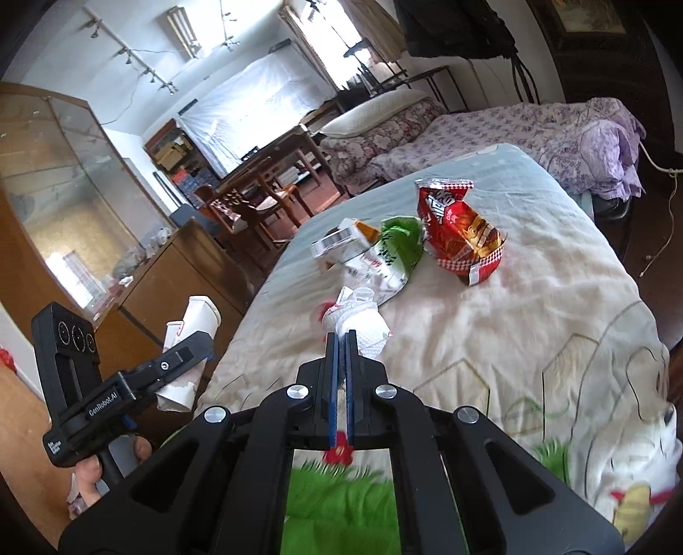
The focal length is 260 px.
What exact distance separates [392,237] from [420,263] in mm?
41

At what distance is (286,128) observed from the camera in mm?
3160

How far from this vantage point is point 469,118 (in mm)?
1150

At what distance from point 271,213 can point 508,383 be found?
150.1 cm

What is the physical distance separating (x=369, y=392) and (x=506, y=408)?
0.108 meters

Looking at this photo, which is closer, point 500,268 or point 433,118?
point 500,268

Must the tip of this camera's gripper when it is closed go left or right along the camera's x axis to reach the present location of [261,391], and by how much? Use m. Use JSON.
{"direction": "left", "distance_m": 0.087}

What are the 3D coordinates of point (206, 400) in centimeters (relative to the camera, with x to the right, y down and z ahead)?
(-17.9, 16.5, 28.3)

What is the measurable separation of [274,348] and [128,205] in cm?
148.3

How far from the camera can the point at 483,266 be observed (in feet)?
0.639

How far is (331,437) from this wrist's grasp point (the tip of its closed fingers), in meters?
0.065

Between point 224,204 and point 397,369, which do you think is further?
point 224,204

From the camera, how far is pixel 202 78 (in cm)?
256.6

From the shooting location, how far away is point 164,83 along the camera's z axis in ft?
6.880

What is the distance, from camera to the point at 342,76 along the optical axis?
2687mm

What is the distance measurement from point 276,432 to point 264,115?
3.844 meters

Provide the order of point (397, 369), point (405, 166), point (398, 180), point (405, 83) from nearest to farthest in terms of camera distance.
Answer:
point (397, 369) < point (398, 180) < point (405, 166) < point (405, 83)

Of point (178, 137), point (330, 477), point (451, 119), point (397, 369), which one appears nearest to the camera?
point (330, 477)

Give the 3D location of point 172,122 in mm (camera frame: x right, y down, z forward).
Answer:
(-2515, -2234, 2784)

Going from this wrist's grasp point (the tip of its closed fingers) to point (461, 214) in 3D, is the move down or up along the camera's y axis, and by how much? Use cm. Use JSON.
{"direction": "up", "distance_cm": 9.1}

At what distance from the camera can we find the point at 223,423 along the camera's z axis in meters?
0.061

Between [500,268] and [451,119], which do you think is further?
[451,119]

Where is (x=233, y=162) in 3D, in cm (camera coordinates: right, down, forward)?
(-150.0, -153.7, 315.9)

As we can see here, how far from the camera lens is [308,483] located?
14.4 centimetres

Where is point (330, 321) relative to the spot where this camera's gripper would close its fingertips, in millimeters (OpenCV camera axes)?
(-8, -10, 16)

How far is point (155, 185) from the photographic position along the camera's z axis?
2695 mm

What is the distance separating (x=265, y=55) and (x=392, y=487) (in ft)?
14.294
